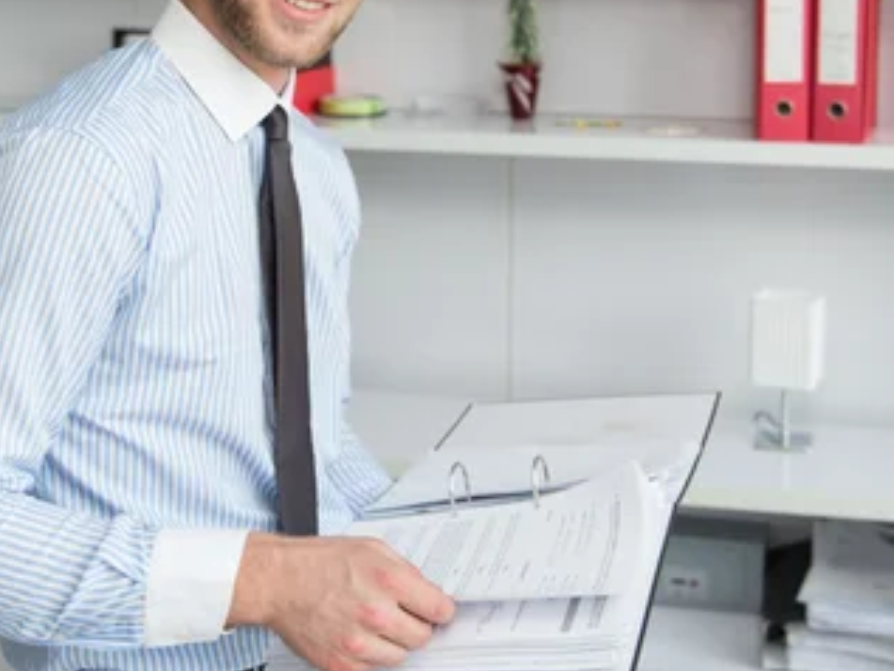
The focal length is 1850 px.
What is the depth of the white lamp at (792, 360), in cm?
296.7
